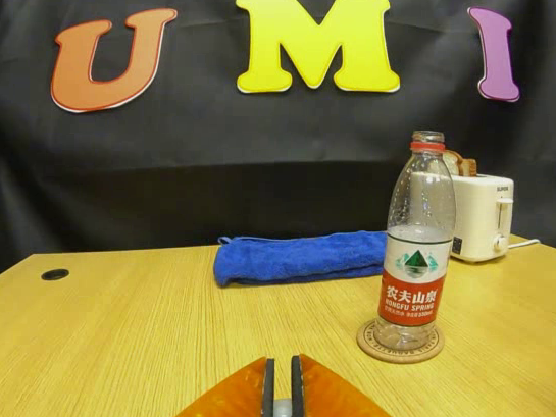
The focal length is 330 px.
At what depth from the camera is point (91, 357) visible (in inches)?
9.88

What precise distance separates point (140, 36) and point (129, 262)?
0.567 metres

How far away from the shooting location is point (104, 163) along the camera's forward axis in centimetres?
60.7

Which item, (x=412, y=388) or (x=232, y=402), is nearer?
(x=232, y=402)

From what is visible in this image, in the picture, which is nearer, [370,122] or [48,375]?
[48,375]

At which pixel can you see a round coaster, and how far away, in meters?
[370,344], 0.281 meters

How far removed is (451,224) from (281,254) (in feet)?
1.005

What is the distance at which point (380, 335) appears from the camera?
0.280m

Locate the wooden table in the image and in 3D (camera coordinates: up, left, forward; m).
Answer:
[66,345], at (-0.160, 0.227, 0.265)

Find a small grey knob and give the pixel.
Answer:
(282, 411)

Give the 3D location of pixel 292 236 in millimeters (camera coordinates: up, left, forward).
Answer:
(-64, -29, 667)

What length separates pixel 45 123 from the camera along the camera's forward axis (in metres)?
0.585

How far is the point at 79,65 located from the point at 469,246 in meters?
0.910

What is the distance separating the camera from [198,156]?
62.3cm

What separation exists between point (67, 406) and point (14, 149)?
27.74 inches

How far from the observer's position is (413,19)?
0.613 meters

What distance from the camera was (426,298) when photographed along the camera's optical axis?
24.8cm

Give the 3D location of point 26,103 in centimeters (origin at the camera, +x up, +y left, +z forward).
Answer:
(29.9, 60.3, 57.1)

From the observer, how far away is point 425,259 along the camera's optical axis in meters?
0.240

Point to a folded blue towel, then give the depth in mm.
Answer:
[301, 255], 504 mm

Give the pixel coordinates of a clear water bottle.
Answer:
(419, 248)

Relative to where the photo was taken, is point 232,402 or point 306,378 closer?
point 232,402
